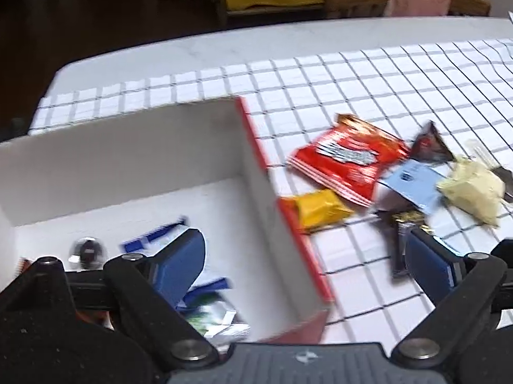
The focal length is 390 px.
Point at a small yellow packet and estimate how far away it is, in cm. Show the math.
Location: (318, 208)
Edge pixels: (313, 191), (324, 228)
Apparent size = sqrt((324 - 313)^2 + (228 - 191)^2) = 39 px
Physical size: about 3.8 cm
Distance = focal length * physical size / apparent size = 390 * 3.8 / 39 = 38.0 cm
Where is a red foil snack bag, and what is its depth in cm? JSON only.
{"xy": [349, 160], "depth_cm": 41.3}
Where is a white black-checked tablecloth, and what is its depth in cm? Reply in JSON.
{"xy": [465, 86], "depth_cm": 58.8}
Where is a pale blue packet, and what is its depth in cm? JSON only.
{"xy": [408, 186], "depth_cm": 38.6}
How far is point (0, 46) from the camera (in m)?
1.996
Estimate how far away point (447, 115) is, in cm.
53.0
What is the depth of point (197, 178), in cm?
39.7
